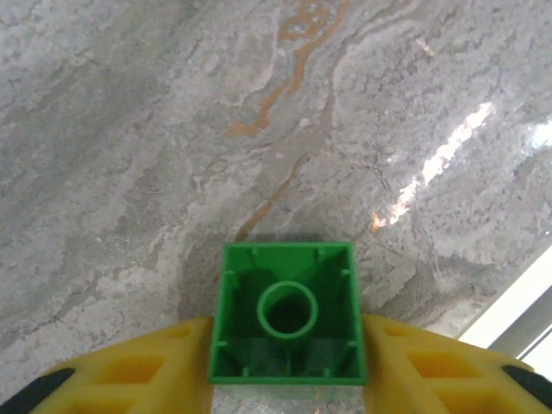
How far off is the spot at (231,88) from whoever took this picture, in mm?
86 millimeters

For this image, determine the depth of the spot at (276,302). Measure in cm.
8.4 centimeters

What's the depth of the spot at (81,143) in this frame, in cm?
9.1 centimeters

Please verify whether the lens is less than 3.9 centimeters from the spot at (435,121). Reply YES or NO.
NO

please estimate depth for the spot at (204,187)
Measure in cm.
9.1 centimeters

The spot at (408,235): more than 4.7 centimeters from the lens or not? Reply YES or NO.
YES

